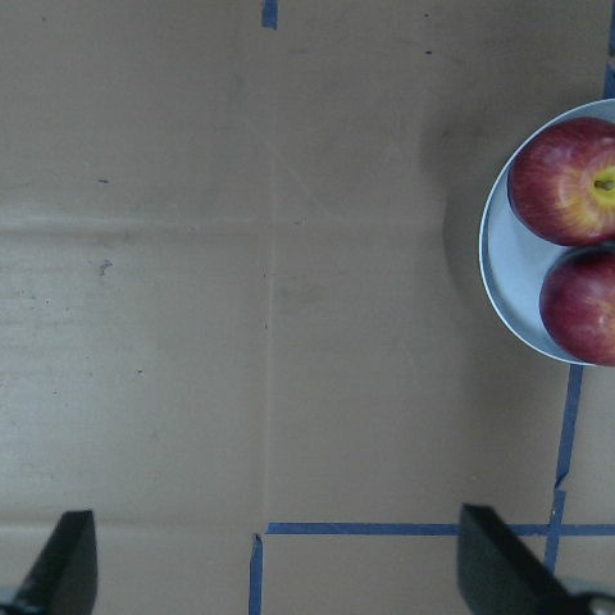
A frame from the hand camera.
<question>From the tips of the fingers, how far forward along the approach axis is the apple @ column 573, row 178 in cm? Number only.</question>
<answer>19.6</answer>
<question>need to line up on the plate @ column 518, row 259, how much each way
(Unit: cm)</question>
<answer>right 18.9 / up 6.8</answer>
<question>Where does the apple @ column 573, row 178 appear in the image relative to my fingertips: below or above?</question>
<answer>above</answer>
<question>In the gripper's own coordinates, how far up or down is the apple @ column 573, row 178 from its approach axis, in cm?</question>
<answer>up 11.6</answer>
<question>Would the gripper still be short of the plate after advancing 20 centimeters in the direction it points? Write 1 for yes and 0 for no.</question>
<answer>1</answer>
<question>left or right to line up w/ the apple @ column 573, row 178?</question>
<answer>right</answer>
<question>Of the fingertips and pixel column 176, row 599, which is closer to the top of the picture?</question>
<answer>the fingertips</answer>
